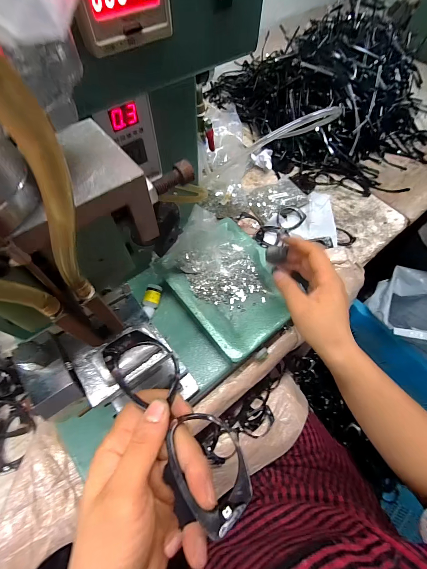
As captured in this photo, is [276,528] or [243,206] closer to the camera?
[276,528]

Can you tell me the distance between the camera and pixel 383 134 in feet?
2.48

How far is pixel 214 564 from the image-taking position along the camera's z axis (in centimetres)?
27.0

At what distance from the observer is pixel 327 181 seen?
637mm

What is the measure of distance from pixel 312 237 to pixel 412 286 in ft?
3.30

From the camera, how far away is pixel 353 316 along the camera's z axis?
1.08 meters

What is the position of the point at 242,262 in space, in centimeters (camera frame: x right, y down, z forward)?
(4.6, -3.4, 41.1)

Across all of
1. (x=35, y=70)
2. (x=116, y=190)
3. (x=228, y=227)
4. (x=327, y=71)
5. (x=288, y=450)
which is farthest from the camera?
(x=327, y=71)

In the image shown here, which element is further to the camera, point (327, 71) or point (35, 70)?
point (327, 71)

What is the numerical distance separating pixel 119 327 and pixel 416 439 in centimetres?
32.8

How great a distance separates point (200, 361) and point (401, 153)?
0.86 meters

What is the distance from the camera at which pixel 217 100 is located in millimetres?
775

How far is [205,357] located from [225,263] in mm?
143

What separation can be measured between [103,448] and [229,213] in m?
0.45

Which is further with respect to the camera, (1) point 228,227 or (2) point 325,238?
(2) point 325,238

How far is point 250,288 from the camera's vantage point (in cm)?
39.7

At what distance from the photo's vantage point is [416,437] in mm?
281

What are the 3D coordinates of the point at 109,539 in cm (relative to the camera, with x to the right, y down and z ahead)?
(-5.7, 13.9, 14.3)

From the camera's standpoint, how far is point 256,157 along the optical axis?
61.5 cm

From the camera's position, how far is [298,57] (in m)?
0.67

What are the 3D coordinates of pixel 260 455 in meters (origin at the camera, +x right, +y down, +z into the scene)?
(0.088, 0.320, 0.493)

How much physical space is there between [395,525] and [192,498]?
0.53 m

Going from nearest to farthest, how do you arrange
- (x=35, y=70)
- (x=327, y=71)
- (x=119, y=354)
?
1. (x=35, y=70)
2. (x=119, y=354)
3. (x=327, y=71)
